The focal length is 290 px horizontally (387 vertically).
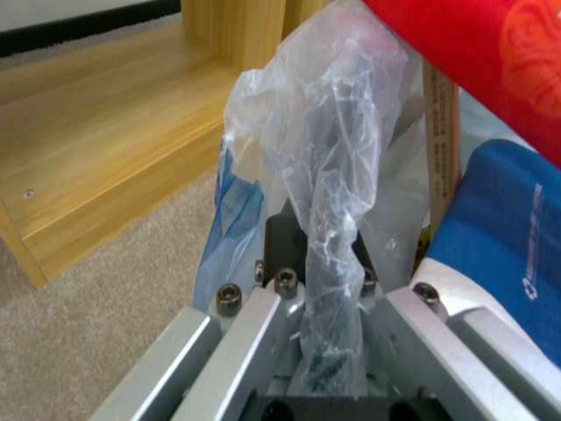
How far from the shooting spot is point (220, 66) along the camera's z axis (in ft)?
2.37

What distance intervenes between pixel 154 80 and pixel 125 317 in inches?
14.23

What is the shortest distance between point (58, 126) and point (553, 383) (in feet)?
2.20

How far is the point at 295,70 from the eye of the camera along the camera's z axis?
13.1cm

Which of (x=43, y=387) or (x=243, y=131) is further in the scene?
(x=43, y=387)

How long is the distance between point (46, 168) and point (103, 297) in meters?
0.19

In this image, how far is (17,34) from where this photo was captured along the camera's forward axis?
71.1 cm

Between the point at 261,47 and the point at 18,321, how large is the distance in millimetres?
617

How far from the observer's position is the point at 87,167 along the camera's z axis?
510 mm

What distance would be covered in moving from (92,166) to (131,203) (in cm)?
8.3

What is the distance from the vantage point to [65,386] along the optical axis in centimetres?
42.8

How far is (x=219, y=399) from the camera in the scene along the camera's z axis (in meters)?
0.06

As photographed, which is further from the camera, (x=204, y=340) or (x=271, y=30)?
(x=271, y=30)

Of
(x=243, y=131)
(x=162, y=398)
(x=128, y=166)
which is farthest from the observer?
(x=128, y=166)

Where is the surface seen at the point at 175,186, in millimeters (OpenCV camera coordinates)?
(-225, -42, 617)

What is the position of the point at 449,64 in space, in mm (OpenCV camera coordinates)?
(75, -49, 123)

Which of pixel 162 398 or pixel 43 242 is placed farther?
pixel 43 242

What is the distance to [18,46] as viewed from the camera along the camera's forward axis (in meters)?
0.71

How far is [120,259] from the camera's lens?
21.99 inches

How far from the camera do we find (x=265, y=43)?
2.141 feet

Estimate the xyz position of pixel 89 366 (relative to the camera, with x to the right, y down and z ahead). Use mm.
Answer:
(-303, 185, 447)

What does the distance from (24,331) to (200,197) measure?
14.05 inches

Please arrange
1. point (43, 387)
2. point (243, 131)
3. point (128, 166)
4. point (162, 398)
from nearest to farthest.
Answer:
point (162, 398) → point (243, 131) → point (43, 387) → point (128, 166)
